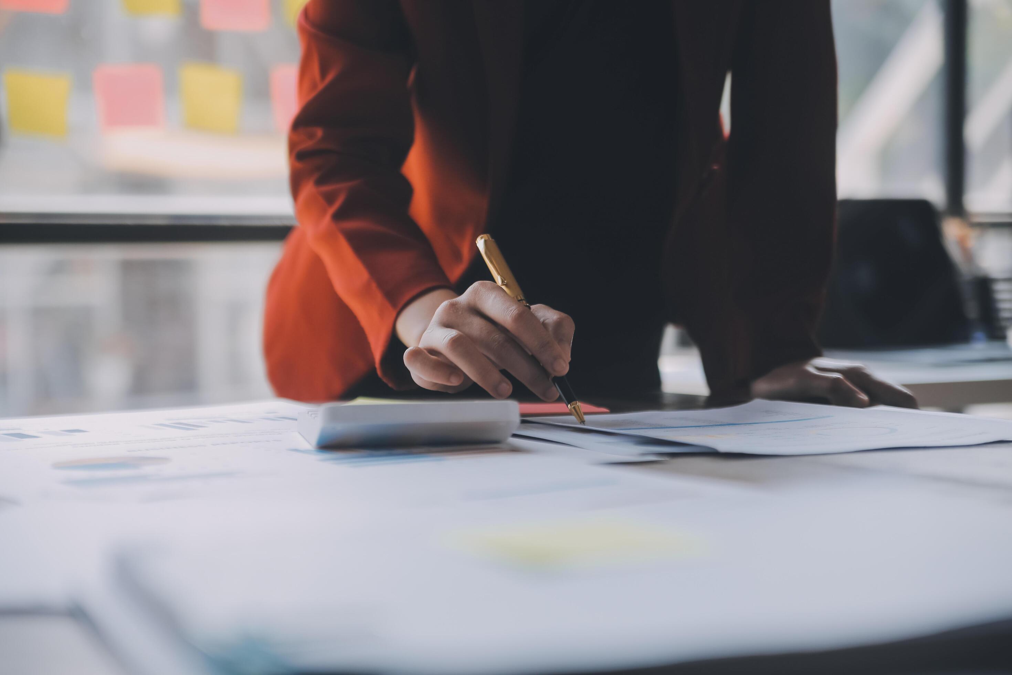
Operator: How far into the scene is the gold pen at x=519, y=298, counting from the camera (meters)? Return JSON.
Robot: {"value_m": 0.774}
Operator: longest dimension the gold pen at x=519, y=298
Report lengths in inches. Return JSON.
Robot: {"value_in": 5.2}
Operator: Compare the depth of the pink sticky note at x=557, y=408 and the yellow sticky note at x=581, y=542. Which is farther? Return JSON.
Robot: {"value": "pink sticky note"}
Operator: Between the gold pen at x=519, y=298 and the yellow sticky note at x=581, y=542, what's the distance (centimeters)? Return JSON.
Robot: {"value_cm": 29.5}
